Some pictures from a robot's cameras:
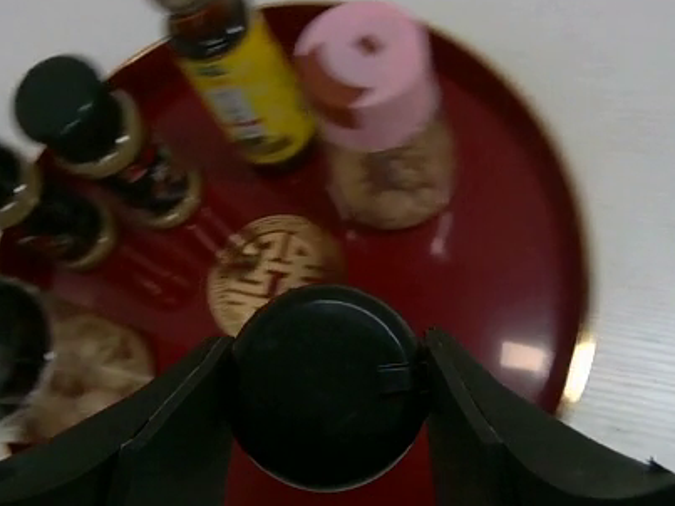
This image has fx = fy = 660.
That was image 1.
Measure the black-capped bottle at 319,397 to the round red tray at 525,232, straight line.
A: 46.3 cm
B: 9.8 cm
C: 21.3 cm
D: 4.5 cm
C: 21.3 cm
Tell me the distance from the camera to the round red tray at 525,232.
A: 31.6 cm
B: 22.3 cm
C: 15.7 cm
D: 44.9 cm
A: 31.6 cm
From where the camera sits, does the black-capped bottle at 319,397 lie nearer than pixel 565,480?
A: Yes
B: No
B: No
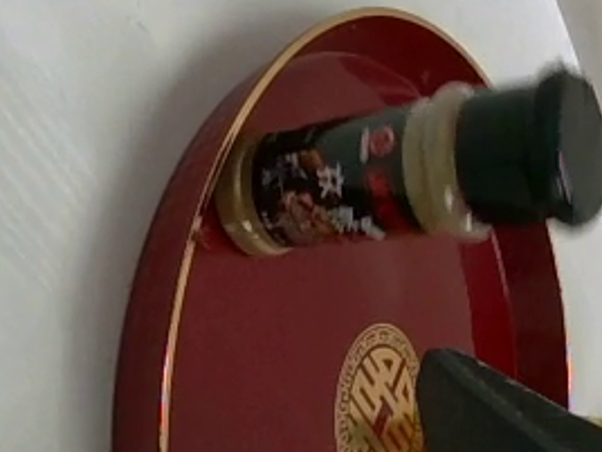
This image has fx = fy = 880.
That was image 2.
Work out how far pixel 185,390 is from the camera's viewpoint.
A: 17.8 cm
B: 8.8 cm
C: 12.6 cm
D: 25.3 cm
D: 25.3 cm
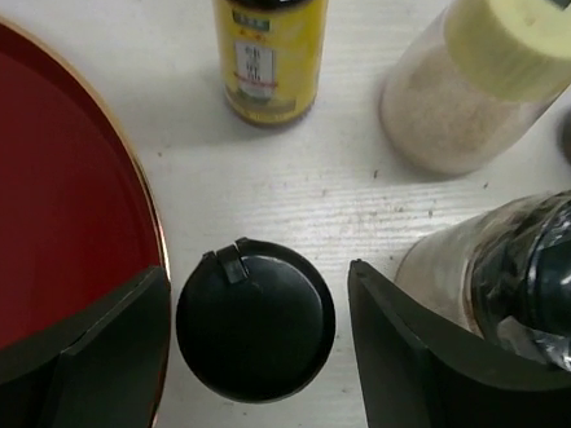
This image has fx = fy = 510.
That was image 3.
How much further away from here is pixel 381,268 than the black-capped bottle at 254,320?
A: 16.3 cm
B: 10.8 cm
B: 10.8 cm
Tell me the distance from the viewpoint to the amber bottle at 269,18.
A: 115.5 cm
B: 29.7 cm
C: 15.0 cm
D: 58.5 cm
C: 15.0 cm
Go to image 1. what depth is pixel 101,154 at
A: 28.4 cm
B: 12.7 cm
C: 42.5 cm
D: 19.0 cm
A: 28.4 cm
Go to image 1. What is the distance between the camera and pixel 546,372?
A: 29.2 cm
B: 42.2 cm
A: 29.2 cm
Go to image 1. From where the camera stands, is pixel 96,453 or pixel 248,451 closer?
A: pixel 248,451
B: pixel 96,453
B: pixel 96,453
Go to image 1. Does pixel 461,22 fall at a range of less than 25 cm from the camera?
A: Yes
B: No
B: No
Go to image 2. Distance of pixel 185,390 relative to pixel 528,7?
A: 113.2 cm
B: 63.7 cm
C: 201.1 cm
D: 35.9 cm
D: 35.9 cm
